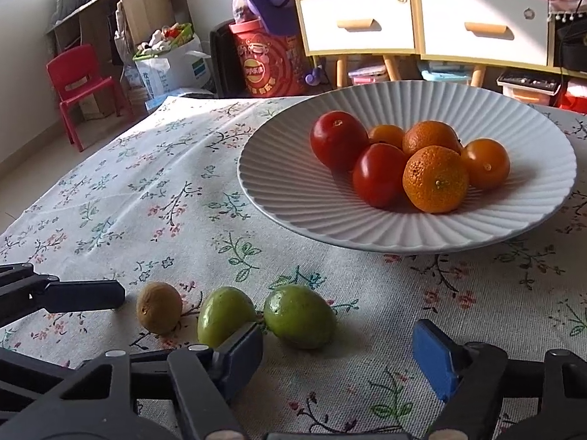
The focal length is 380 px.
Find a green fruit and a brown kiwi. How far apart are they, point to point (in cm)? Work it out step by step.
Green fruit: at (297, 314), depth ≈ 15.5 cm
Brown kiwi: at (159, 308), depth ≈ 17.5 cm
Gap in the image plane ≈ 7.3 cm
Depth gap = 17.5 − 15.5 = 2.0 cm
Distance = √(gap in the image plane² + depth gap²) = √(7.3² + 2.0²) = 7.6 cm
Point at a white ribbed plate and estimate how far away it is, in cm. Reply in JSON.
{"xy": [281, 174], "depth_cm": 22.4}
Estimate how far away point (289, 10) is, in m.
1.11
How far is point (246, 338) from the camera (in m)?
0.11
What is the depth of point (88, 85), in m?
1.52
